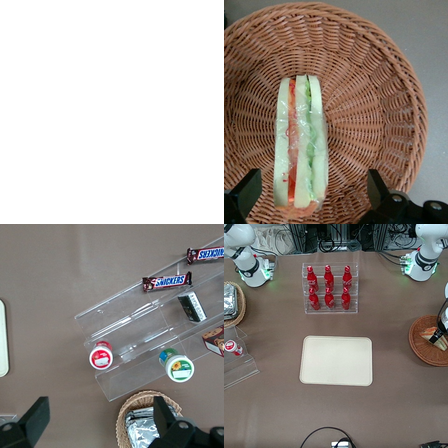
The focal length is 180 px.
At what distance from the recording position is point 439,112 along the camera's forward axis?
0.866ft

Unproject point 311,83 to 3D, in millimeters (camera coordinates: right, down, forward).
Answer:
(-29, -34, 217)

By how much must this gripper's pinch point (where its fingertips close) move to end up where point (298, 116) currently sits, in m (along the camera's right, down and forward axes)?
(-0.021, -0.049, 0.026)

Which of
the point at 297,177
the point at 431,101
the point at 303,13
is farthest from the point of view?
the point at 431,101

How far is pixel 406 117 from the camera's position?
8.48 inches

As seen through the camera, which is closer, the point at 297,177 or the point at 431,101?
the point at 297,177

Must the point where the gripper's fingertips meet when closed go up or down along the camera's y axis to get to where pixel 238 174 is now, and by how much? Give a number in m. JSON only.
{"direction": "down", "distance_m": 0.034}

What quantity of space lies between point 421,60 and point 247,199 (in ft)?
0.85

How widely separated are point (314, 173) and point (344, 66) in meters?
0.15

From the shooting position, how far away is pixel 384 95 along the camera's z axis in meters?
0.24

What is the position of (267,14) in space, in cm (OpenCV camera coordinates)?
(-7.6, -10.7, 19.6)

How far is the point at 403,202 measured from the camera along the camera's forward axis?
0.332 ft

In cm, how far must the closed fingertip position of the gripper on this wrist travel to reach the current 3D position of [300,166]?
1.5

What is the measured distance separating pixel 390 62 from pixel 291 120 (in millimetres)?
125

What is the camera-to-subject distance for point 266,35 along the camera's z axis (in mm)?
218

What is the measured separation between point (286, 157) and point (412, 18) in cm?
24.2

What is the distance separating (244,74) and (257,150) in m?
0.11

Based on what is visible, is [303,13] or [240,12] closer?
[303,13]

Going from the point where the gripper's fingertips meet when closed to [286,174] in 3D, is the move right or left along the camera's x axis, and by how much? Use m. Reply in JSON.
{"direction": "left", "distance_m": 0.024}

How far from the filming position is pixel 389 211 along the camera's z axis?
94mm

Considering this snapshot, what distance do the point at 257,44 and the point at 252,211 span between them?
0.720 feet

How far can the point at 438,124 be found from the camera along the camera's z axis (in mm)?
266

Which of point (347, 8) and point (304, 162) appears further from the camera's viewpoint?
point (347, 8)

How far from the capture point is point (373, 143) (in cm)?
25.3

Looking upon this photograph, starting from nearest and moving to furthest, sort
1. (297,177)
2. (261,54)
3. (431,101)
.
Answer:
(297,177) < (261,54) < (431,101)

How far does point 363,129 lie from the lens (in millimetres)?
249

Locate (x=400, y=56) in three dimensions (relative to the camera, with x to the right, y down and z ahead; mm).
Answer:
(70, -60, 199)
